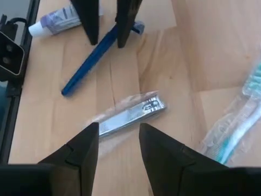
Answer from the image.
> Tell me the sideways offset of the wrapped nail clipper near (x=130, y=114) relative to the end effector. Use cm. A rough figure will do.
Right 1 centimetre.
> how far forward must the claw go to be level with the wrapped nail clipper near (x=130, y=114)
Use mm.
53 millimetres.
